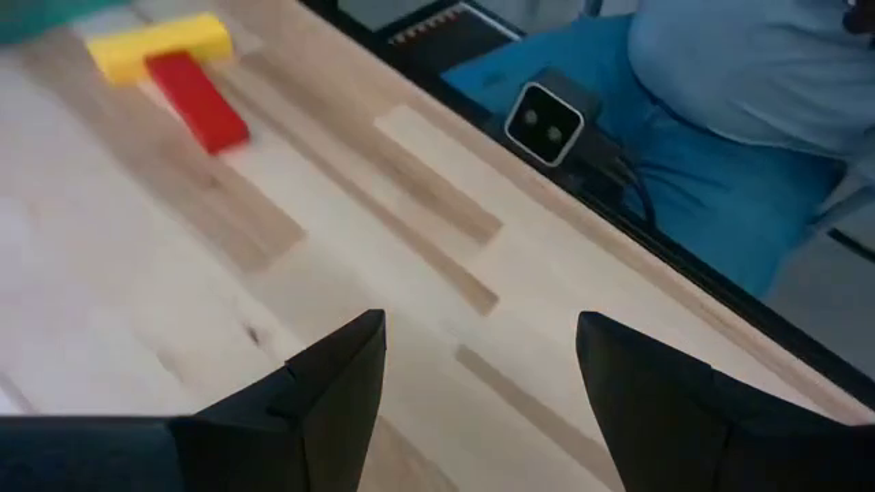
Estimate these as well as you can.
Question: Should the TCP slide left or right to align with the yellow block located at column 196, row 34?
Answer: Left.

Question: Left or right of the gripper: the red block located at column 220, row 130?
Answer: Hmm, left.

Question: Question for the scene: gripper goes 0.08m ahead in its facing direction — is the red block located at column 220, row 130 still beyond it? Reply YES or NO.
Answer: YES

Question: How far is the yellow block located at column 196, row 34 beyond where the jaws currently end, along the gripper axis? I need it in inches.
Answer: Roughly 8.4in ahead of the tips.

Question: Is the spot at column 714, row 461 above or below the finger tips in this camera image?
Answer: In the camera image, the spot at column 714, row 461 is below the finger tips.

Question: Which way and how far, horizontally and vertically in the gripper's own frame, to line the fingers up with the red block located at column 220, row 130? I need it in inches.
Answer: Move the gripper 5.3in to the left and 1.4in up.

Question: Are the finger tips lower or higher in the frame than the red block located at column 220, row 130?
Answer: In the frame, the finger tips appear lower than the red block located at column 220, row 130.

